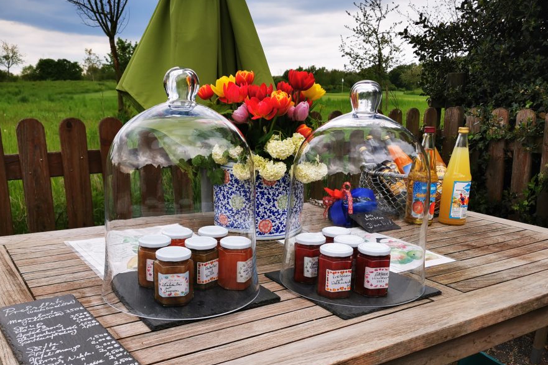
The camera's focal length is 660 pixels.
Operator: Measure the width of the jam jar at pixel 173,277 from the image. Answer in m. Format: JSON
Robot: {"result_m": 0.06}
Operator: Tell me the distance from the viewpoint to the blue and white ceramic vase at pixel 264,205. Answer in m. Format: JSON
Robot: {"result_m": 1.46}
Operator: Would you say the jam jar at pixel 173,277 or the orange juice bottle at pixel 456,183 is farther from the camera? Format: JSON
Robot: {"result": "orange juice bottle"}
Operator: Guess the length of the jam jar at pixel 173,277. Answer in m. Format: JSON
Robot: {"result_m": 0.10}
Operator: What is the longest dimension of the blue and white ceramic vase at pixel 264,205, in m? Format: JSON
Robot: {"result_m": 0.19}
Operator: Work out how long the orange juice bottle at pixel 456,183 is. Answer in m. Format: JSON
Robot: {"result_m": 0.24}
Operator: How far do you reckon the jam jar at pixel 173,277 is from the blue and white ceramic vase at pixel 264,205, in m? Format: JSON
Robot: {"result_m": 0.45}
